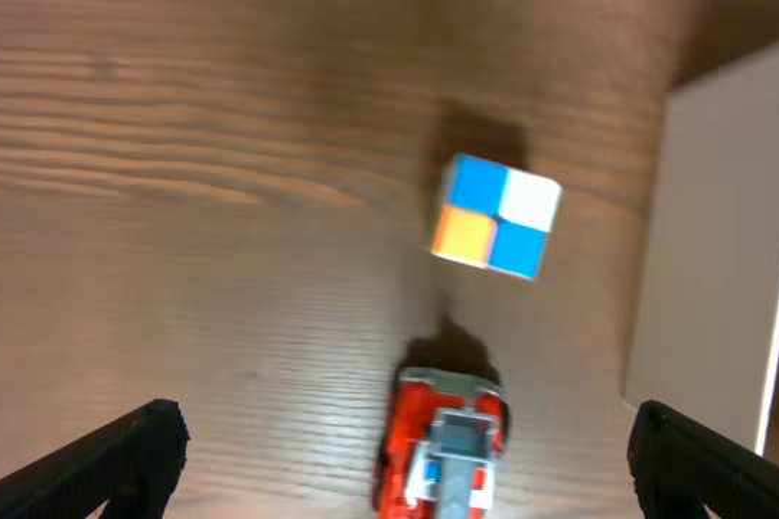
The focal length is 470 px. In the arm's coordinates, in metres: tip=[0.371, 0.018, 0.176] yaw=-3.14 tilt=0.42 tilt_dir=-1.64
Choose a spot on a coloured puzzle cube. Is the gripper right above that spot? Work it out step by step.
Coloured puzzle cube: at (499, 202)
Going straight down, the gripper lands at: (386, 304)
Error right in the picture ≈ 0.053 m
Error up in the picture ≈ 0.057 m
Picture right, in the arm's axes = (cos(yaw), sin(yaw)) = (cos(-3.14), sin(-3.14)) = (-1.000, -0.002)
Picture up, in the arm's axes = (-sin(yaw), cos(yaw)) = (0.002, -1.000)
Move = error right * picture right + error up * picture up = 0.053 * (-1.000, -0.002) + 0.057 * (0.002, -1.000) = (-0.053, -0.057) m
Goal = tip + move = (0.371, 0.018) + (-0.053, -0.057) = (0.318, -0.039) m
Distance to move = sqrt((-0.053)^2 + (-0.057)^2) = 0.078 m
Lined up (within 0.02 m)? 0.078 >= 0.02, so no
